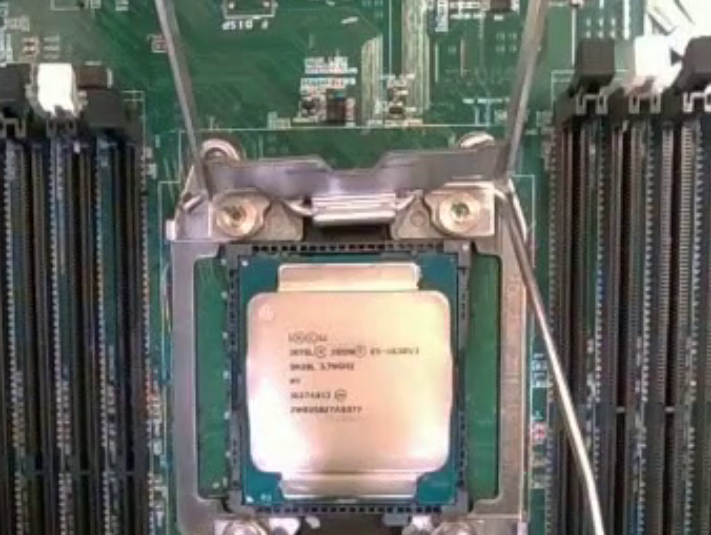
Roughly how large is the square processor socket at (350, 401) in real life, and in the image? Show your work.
Real span ≈ 5.1 cm
Edges: (350, 262), (350, 498)
Apparent span = 498 - 262 = 236 px
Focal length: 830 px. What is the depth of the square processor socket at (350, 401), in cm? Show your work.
Distance from the camera = focal length * real span / apparent span = 830 * 5.1 / 236 = 17.9 cm
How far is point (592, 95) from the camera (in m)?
0.16
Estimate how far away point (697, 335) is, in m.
0.18
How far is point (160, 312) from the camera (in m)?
0.18
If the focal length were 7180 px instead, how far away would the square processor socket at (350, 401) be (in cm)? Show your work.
Distance from the camera = focal length * real span / apparent span = 7180 * 5.1 / 236 = 155.2 cm
